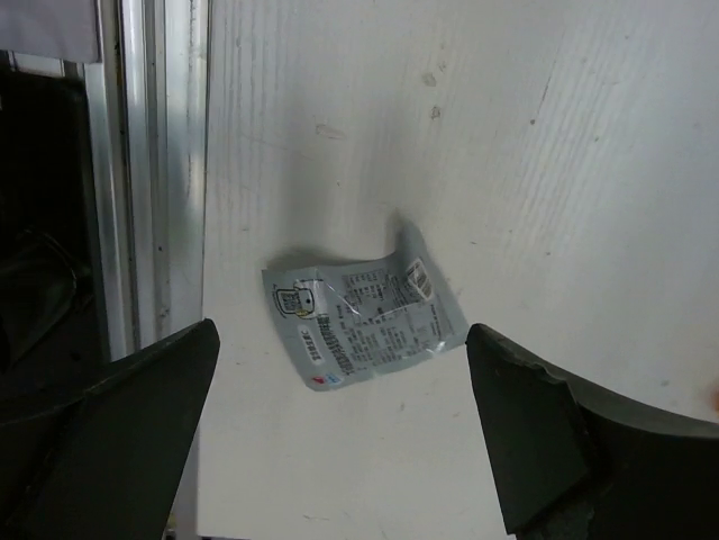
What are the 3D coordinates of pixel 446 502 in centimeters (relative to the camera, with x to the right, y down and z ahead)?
(6.6, 17.1, 33.1)

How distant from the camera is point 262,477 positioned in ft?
1.026

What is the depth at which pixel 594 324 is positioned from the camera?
0.262 metres

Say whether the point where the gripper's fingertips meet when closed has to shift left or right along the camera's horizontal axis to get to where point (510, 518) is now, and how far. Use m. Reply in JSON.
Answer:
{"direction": "right", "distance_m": 0.043}

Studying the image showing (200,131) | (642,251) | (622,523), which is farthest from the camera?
(642,251)

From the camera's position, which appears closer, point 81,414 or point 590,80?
point 81,414

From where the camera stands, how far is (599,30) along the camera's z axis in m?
0.192

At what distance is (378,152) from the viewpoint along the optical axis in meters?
0.213

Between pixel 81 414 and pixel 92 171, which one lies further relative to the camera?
pixel 92 171

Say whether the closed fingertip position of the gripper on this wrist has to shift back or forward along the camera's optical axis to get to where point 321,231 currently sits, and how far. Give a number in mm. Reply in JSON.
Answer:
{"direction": "forward", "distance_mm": 81}

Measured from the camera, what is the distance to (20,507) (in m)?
0.066

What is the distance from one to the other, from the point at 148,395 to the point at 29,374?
225 millimetres

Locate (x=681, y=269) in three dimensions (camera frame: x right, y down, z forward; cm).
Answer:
(18.3, -0.4, 24.7)

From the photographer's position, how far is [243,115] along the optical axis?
20.4 cm

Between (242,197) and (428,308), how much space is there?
0.114 meters

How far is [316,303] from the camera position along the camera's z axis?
0.229m

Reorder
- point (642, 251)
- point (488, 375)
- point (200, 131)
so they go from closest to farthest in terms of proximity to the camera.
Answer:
point (488, 375), point (200, 131), point (642, 251)

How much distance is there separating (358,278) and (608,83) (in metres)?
0.151

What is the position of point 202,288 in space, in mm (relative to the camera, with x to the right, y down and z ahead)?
(-88, 7, 246)

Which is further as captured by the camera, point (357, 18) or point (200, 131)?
point (200, 131)

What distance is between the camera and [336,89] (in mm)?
200

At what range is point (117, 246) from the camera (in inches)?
9.15

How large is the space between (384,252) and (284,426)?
5.50 inches

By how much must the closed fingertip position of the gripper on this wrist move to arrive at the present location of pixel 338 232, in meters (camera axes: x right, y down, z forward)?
(-0.005, -0.040, 0.082)

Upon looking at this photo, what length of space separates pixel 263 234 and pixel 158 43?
0.097 m

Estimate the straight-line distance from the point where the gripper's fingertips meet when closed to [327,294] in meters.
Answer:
0.078

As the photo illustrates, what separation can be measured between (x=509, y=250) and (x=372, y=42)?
12.6cm
